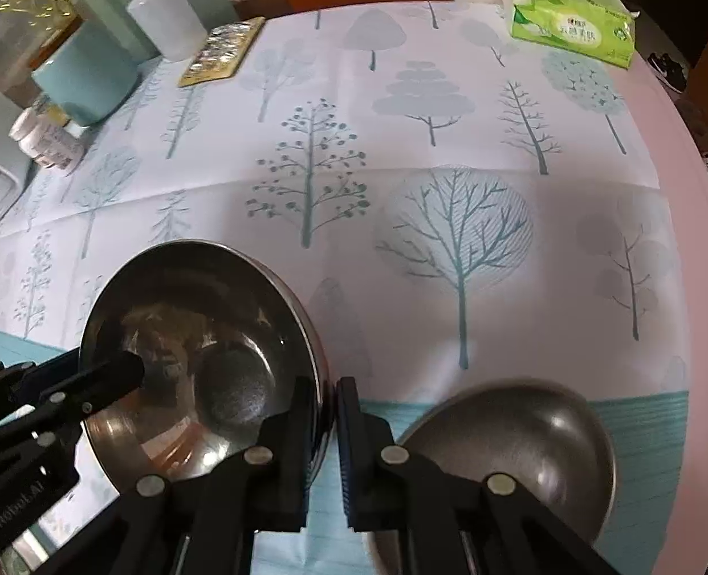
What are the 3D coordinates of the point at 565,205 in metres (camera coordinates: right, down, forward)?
(0.140, -0.054, 0.194)

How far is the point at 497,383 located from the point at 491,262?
0.298ft

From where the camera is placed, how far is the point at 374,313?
197mm

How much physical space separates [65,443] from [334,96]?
0.280 meters

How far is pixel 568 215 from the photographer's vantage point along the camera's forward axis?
19.2cm

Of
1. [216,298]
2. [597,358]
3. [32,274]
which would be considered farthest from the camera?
[32,274]

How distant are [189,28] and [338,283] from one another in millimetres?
356

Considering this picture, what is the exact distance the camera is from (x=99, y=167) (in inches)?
11.31

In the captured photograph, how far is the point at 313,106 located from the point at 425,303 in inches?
6.99

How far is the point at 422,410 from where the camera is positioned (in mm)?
178

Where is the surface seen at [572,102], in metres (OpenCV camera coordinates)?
(0.183, -0.151, 0.215)

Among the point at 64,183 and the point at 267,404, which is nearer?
the point at 267,404

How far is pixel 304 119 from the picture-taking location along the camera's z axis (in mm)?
247

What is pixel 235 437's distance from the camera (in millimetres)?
133

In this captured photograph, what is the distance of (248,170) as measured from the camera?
24.1 cm

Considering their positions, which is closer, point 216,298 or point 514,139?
point 216,298

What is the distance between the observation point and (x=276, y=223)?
22.4 cm

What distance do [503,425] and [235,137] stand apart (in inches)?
10.70

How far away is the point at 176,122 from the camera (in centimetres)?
27.9

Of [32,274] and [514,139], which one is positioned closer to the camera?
[514,139]

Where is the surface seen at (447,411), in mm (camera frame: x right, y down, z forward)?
(36, 47, 124)

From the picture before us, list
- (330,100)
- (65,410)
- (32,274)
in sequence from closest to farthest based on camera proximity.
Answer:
(65,410), (330,100), (32,274)

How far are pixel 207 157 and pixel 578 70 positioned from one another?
0.343 metres
